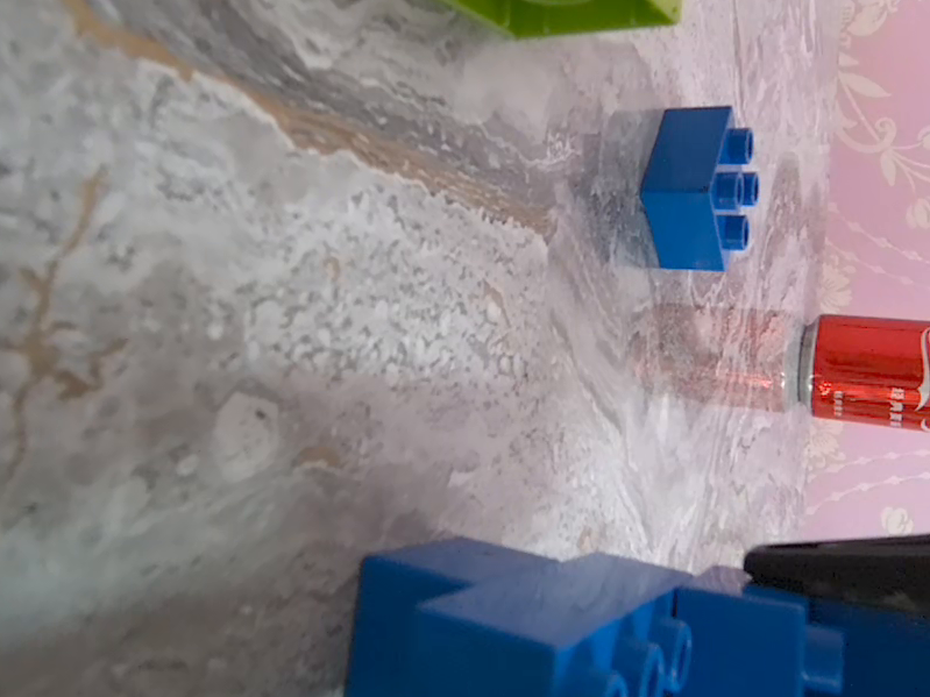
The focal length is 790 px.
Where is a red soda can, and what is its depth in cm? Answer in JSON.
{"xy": [920, 376], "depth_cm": 47.6}
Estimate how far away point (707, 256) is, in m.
0.225
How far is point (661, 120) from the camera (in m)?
0.228
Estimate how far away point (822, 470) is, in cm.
66.7
